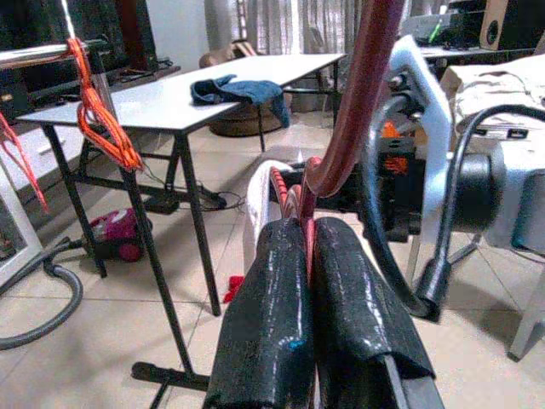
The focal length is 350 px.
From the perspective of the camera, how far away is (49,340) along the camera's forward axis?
1106 millimetres

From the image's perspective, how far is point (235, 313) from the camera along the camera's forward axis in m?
0.066

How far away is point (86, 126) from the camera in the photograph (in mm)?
586

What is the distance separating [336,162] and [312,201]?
2.5 cm

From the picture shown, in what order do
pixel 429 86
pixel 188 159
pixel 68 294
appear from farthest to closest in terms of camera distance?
1. pixel 68 294
2. pixel 188 159
3. pixel 429 86

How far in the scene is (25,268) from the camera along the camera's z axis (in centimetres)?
136.5

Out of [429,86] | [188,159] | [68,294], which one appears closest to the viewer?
[429,86]

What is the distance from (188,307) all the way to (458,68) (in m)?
1.105

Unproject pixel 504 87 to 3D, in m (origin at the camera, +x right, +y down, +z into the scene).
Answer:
(0.558, -0.288, 0.846)

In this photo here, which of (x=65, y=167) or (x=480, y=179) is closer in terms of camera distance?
(x=480, y=179)

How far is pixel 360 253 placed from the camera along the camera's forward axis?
0.246ft

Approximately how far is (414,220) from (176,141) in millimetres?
799

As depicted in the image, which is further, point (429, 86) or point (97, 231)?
point (97, 231)

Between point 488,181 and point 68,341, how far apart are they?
1.273m

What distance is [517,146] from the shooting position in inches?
7.60

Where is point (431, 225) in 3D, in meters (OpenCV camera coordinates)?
(0.087, 0.012, 0.194)

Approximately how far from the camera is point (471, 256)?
4.444 feet

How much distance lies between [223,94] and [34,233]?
1.013m

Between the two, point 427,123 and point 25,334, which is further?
point 25,334

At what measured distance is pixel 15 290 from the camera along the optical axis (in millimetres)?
1303

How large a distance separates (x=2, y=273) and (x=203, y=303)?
2.522ft

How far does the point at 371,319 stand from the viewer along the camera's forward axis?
6.0 centimetres

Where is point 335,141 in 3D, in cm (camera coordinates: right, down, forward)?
(1.1, -1.2, 6.6)
